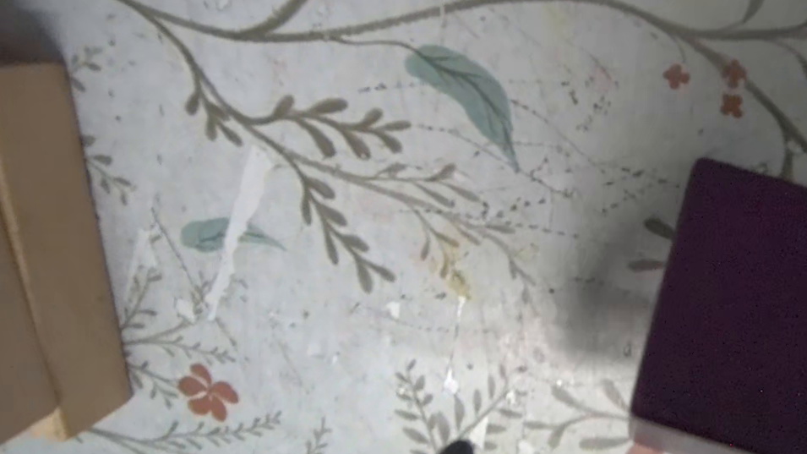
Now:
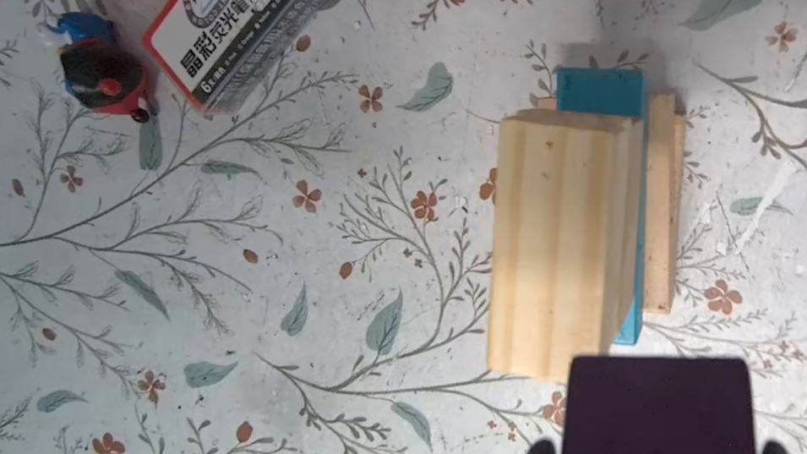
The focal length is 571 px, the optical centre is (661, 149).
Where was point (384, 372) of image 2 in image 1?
out of view
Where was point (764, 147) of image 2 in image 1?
[210, 123]
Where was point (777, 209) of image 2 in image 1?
[257, 239]
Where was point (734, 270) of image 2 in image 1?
[215, 349]
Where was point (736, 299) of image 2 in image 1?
[229, 396]
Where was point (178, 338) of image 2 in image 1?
out of view
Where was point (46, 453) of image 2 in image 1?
out of view
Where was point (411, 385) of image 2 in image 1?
out of view
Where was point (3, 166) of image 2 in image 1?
out of view
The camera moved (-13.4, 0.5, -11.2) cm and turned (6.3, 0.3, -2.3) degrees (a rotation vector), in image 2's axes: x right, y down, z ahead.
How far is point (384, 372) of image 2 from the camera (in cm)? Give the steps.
Same point in image 1: out of view, so can't triangulate
Depth by eye ≈ 26.5 cm
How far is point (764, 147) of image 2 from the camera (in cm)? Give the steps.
Same point in image 1: (210, 123)
Lens distortion: small
Corrected for the turn = (210, 123) rotated by (-6.3, -0.3, 2.3) degrees = (206, 168)
Shift in x = 206 - 764 = -558 px
Pixels from centre = 206 - 661 = -455 px
Depth = (focal length × move right - pixels from centre × move ahead) / shift = (571 × (-13.4) - (-455) × (-11.2)) / (-558) = (-7651.4 - 5096) / (-558) = -12747.4 / (-558) = 22.8 cm
